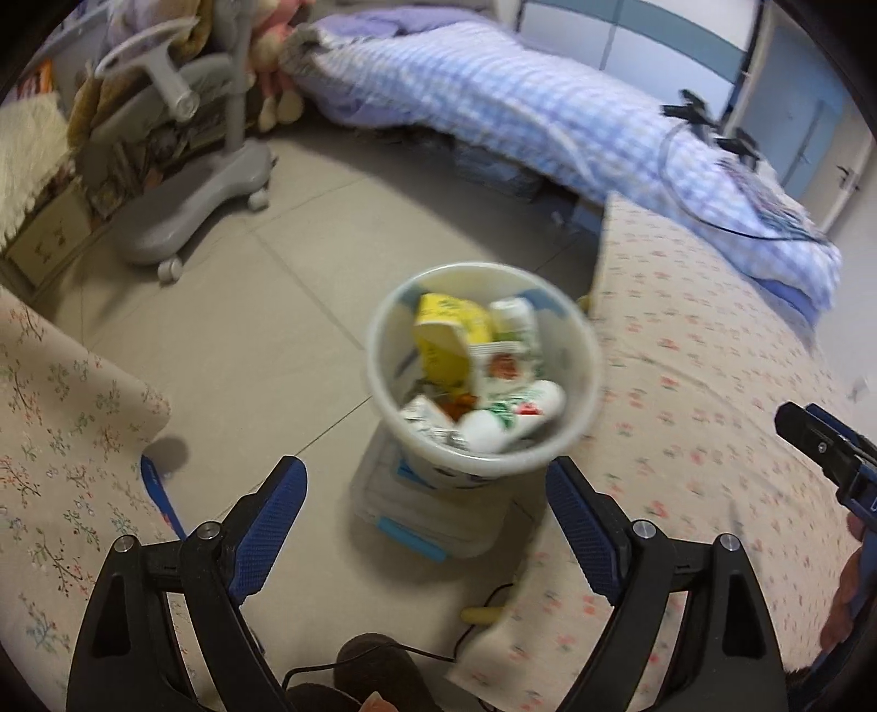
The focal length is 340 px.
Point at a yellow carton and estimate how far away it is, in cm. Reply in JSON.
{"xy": [449, 325], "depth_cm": 26.6}
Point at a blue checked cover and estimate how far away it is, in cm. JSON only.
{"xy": [534, 99], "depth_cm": 48.3}
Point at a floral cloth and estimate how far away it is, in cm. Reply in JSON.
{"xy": [701, 364], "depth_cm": 25.1}
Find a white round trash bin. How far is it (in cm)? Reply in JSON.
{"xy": [570, 349], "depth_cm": 28.0}
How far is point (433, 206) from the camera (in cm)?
84.1
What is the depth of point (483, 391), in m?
0.28
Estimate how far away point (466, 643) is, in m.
0.38
